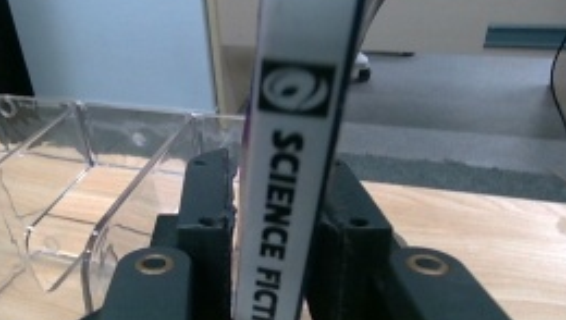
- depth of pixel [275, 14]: 5.2 cm.
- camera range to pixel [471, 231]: 38.7 cm.
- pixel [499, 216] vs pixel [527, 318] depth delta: 7.9 cm.
